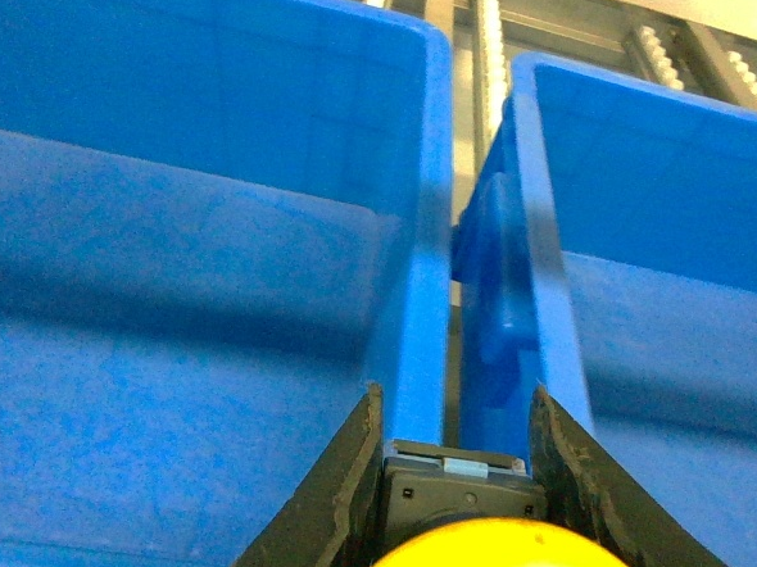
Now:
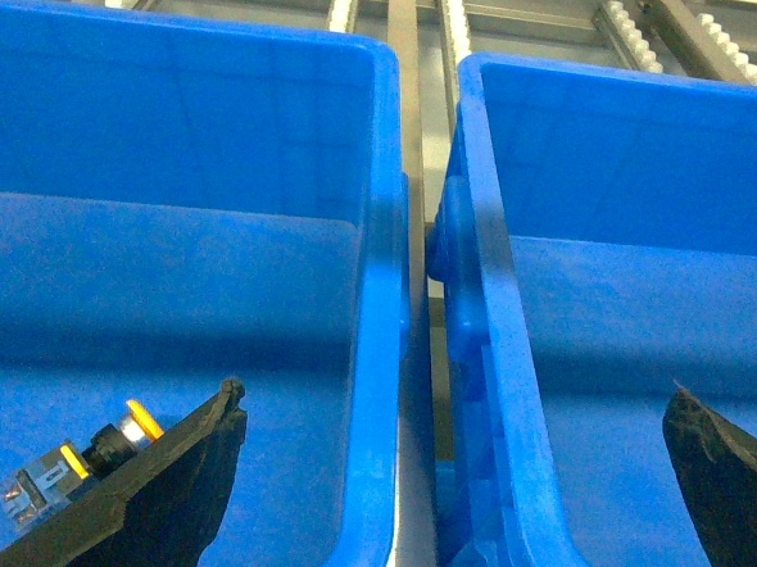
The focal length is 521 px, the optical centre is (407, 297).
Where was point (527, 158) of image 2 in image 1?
[563, 167]
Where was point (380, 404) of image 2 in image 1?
[425, 398]
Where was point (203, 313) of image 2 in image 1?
[211, 284]
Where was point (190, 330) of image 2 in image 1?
[196, 300]
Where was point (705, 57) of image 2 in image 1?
[731, 93]
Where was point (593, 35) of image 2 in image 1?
[622, 58]
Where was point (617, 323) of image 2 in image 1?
[630, 346]
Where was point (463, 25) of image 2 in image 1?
[498, 29]
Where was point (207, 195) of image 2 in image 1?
[228, 163]
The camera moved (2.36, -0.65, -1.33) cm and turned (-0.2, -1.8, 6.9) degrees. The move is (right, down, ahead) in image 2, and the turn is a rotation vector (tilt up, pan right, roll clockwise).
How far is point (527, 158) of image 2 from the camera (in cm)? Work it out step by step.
Match in image 1: (563, 167)
Lens distortion: small
Corrected for the turn = (563, 167) rotated by (0.2, 1.8, -6.9) degrees = (564, 145)
Disparity in x = 564 - 527 = 37 px
Pixels from centre = 564 - 407 = 157 px
Depth = (focal length * move right - pixels from centre * move ahead) / disparity = (521 * 2.36 - 157 * (-1.33)) / 37 = (1229.56 - (-208.81)) / 37 = 1438.37 / 37 = 38.9 cm
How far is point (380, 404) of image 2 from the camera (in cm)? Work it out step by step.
Match in image 1: (425, 398)
Lens distortion: small
Corrected for the turn = (425, 398) rotated by (0.2, 1.8, -6.9) degrees = (453, 392)
Disparity in x = 453 - 380 = 73 px
Pixels from centre = 453 - 407 = 46 px
Depth = (focal length * move right - pixels from centre * move ahead) / disparity = (521 * 2.36 - 46 * (-1.33)) / 73 = (1229.56 - (-61.18)) / 73 = 1290.74 / 73 = 17.7 cm
